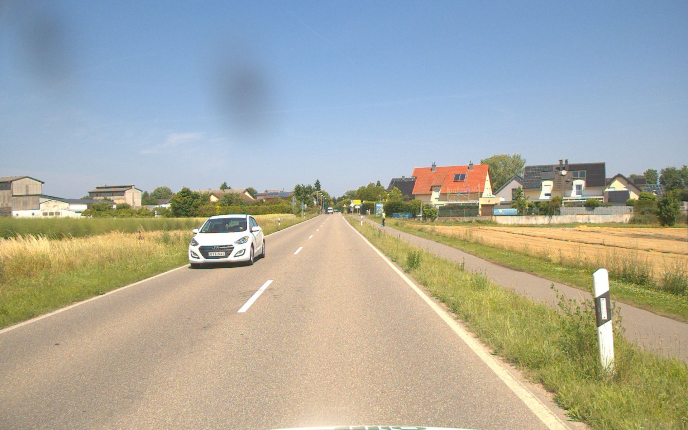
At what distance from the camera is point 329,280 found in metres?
12.7

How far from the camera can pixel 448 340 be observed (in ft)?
22.3

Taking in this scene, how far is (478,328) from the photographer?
24.4 ft

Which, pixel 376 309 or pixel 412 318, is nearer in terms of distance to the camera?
pixel 412 318

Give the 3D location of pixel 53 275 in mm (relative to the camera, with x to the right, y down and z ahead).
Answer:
(-6966, 1422, 13589)

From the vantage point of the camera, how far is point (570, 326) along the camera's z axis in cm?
598

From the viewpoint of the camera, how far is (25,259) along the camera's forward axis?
1312 centimetres

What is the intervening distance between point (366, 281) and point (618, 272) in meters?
8.12

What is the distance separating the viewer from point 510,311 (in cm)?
809

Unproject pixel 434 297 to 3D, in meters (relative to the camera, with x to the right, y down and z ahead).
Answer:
(1.52, 1.46, 10.36)

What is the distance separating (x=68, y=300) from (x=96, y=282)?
1954mm

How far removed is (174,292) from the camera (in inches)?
446

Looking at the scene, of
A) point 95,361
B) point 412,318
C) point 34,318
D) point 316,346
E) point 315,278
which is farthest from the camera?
point 315,278

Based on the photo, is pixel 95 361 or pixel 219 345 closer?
pixel 95 361

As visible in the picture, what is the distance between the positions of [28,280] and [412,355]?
9884 mm

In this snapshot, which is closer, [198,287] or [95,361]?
[95,361]

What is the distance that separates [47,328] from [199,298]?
2.73 metres

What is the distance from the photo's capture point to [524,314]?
7.94m

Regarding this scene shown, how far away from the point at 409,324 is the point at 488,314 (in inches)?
42.9

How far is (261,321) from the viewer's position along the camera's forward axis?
7.93m

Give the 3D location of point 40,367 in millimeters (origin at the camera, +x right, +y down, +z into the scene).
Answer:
(-3144, 1509, 5881)

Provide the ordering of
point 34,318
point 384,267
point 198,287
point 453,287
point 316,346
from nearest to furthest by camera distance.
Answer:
point 316,346 → point 34,318 → point 453,287 → point 198,287 → point 384,267

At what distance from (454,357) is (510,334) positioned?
92 cm
